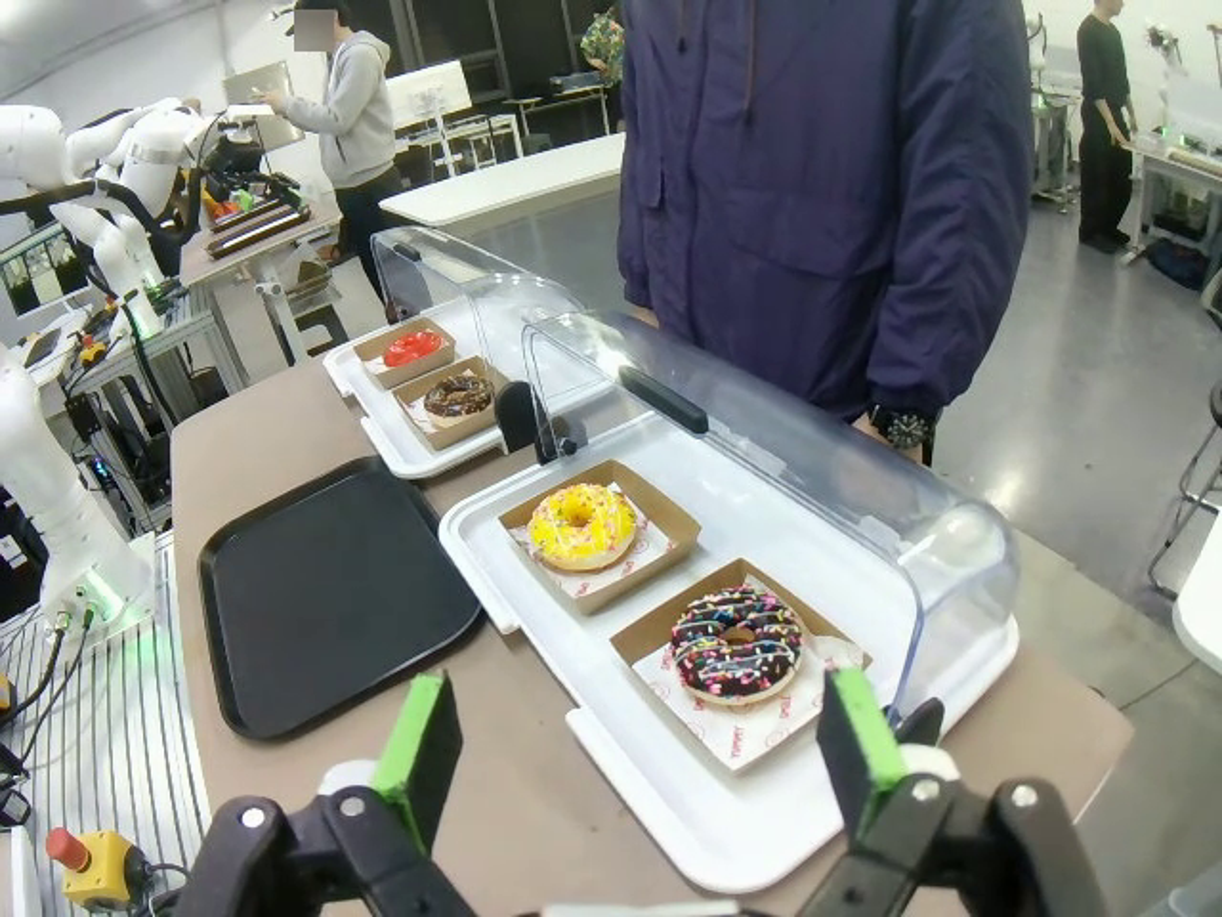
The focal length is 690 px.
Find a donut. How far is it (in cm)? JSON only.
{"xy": [736, 640], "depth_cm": 46.0}
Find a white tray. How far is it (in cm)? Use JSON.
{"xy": [736, 831], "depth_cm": 38.3}
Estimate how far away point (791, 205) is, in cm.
58.4
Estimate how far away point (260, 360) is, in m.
2.92
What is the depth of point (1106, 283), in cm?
268.8
